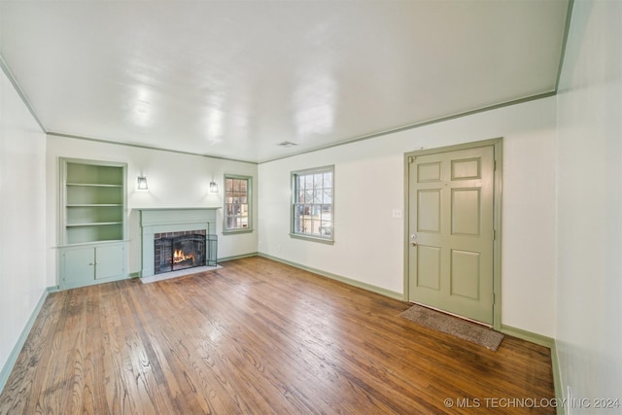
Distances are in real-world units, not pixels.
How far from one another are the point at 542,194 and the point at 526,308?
47.2 inches

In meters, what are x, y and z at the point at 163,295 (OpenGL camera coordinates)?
(-2.26, -1.36, -3.88)

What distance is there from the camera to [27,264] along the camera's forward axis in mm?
2770

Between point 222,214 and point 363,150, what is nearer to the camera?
point 363,150

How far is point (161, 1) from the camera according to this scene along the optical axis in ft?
4.68

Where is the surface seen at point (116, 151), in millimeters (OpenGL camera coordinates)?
(-3566, 1031, -4617)

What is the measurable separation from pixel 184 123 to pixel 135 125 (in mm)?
768

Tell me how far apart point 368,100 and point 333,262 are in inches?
117

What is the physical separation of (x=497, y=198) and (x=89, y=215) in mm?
6417

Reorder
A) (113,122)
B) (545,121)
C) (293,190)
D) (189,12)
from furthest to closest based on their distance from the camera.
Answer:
(293,190) → (113,122) → (545,121) → (189,12)

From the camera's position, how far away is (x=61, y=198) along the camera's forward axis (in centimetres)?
406

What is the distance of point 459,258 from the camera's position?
316 centimetres

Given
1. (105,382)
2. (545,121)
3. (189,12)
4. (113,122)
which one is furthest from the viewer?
(113,122)

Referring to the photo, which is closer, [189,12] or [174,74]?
[189,12]

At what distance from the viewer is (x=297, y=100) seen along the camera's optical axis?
2.77 m

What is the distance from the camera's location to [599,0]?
917 millimetres

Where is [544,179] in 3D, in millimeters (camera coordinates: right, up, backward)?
(2359, 284, -2547)

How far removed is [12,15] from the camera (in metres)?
1.55

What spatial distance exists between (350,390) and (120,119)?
4118 mm

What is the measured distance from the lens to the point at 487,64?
6.79 ft

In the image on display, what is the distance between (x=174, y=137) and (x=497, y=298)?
5157 mm

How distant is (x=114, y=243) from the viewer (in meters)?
4.55

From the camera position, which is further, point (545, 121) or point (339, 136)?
point (339, 136)
